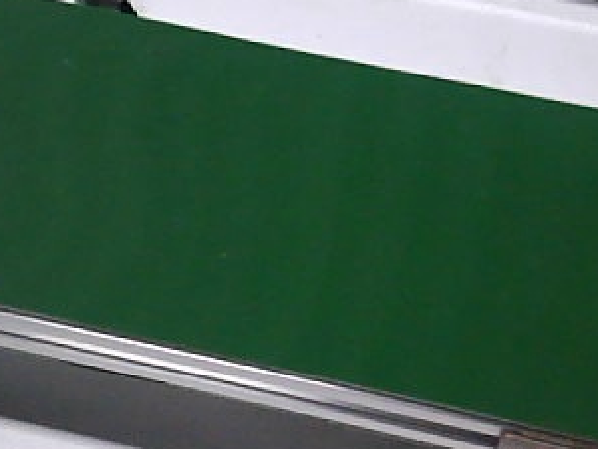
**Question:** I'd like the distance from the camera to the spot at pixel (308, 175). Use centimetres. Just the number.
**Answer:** 35.2

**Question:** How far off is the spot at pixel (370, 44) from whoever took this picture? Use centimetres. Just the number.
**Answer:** 51.6

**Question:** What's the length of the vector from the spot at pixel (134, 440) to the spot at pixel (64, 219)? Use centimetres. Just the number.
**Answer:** 8.3

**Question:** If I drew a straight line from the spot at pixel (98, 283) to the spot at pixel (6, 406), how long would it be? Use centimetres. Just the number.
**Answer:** 7.2

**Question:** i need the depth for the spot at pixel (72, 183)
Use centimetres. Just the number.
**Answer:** 34.6

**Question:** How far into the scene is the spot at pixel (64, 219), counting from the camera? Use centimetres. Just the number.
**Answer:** 33.5

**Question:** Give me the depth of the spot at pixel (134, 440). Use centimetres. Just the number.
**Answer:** 35.0

